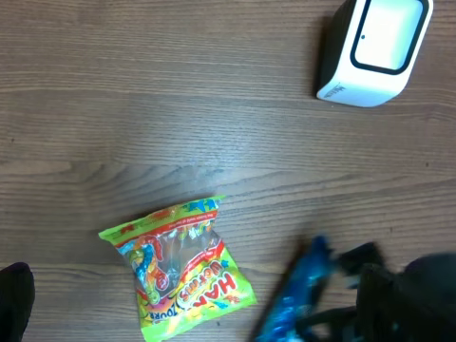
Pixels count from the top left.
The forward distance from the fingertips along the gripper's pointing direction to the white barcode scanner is 0.305 m.
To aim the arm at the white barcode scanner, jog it 0.206 m to the right and 0.065 m up.
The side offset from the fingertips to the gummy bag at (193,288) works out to 0.002 m to the right.
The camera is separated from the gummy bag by 0.350 m.
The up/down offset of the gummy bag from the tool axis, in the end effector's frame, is 0.200 m down.
